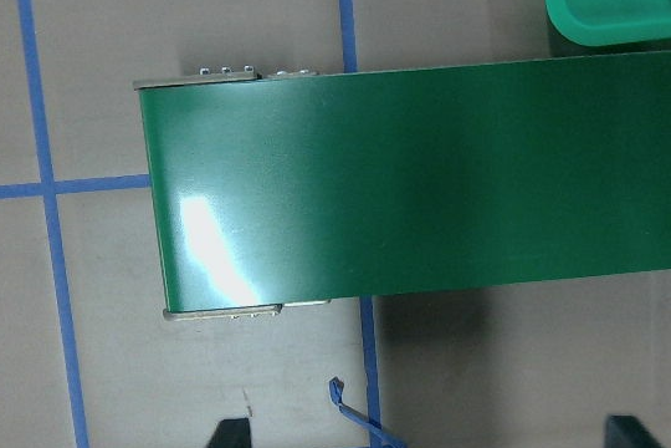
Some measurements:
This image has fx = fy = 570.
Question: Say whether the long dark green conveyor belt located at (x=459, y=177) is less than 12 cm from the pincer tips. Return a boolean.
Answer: False

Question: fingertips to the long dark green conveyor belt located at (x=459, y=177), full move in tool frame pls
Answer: 3.6 cm right, 6.0 cm up and 23.1 cm forward

